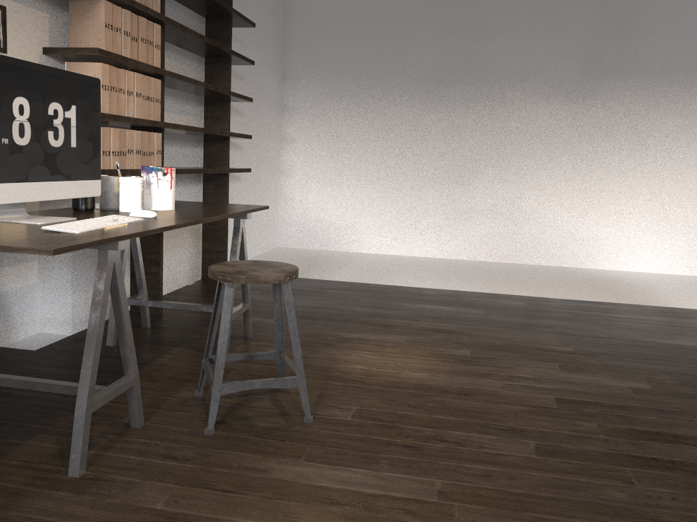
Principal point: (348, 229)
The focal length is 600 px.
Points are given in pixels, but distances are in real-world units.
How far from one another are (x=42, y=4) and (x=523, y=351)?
8.98 feet

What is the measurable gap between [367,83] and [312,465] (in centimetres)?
465

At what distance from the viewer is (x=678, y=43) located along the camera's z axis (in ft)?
17.6

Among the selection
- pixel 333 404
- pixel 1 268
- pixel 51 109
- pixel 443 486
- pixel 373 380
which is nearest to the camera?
pixel 443 486

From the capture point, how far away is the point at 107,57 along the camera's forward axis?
105 inches

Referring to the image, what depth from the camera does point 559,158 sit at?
5.65 meters

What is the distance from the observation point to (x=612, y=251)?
565 centimetres

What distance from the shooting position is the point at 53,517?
4.87ft

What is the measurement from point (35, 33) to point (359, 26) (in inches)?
148

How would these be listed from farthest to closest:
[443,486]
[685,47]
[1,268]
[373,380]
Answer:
[685,47] > [1,268] > [373,380] > [443,486]

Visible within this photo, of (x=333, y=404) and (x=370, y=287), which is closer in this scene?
(x=333, y=404)

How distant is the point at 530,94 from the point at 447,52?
874 mm

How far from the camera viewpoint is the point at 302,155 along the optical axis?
6.10m

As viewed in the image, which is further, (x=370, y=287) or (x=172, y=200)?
(x=370, y=287)

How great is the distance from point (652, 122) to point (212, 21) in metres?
3.95

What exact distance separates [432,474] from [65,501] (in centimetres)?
100

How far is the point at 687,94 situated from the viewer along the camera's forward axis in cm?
540

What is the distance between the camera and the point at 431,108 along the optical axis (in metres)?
5.82

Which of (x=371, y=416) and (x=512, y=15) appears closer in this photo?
(x=371, y=416)

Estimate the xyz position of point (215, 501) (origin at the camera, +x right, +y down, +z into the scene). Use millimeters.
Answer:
(-349, 715, 1581)

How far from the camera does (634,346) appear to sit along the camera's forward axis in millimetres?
3169

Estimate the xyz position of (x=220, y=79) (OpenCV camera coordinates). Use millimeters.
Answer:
(-905, -1062, 4250)

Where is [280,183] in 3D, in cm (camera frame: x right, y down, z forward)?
(-69, -47, 618)
